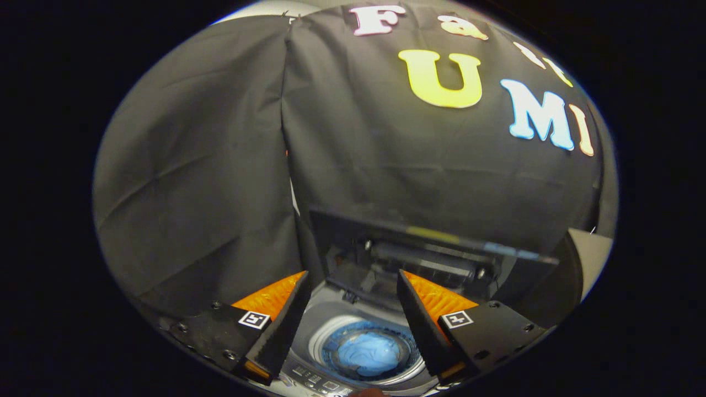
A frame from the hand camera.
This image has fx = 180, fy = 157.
<question>please estimate depth for the top-loading grey washing machine at <325, 314>
(in centimeters) Tell me briefly.</question>
<answer>31.8 cm or so.</answer>
<question>Give me the depth of the surface at <297, 111>. (in centimeters) Tell me briefly.</question>
<answer>56.5 cm or so.</answer>
<question>Depth-wise, the black cloth booth wall at <209, 165> or the surface at <497, 240>: which comes first? Answer in a sentence.</question>
<answer>It looks like the black cloth booth wall at <209, 165> is nearer.</answer>
<question>Find the dark hinged washing machine lid. Give the pixel, then the depth in centimeters.</question>
<answer><424, 242>, 18.5 cm</answer>
